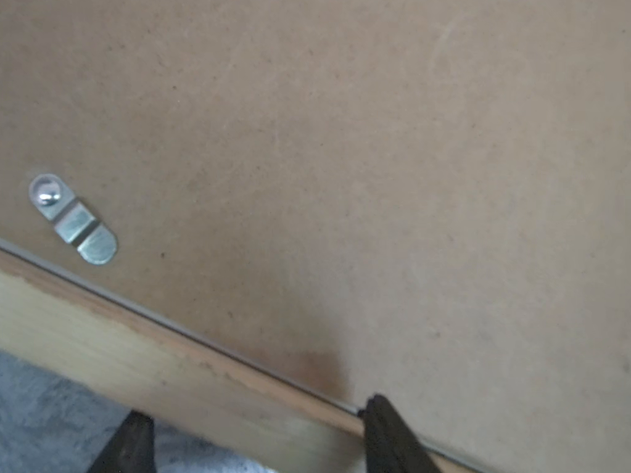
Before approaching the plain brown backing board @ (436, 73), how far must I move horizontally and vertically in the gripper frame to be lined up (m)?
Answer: Aligning the claw with the plain brown backing board @ (436, 73) in the gripper frame takes 0.050 metres to the right and 0.063 metres up.
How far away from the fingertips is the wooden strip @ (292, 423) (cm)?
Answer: The fingertips are 0.9 centimetres from the wooden strip @ (292, 423).
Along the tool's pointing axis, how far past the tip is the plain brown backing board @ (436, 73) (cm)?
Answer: That'd be 5.1 centimetres.
